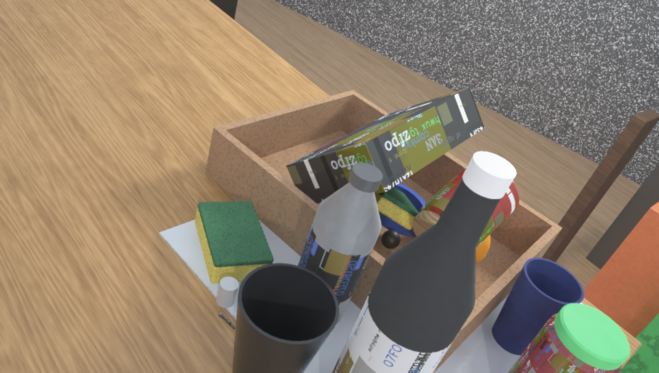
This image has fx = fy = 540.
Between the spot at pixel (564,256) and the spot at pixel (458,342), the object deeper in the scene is the spot at pixel (564,256).
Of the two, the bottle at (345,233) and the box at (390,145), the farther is the box.
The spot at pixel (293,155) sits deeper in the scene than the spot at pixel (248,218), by 19.5 centimetres.
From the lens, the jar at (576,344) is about 49.4 centimetres away.
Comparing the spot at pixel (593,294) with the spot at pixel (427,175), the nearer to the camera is the spot at pixel (427,175).
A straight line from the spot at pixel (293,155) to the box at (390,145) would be 27.2 centimetres long.
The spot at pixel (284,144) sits 84.7 centimetres from the camera.
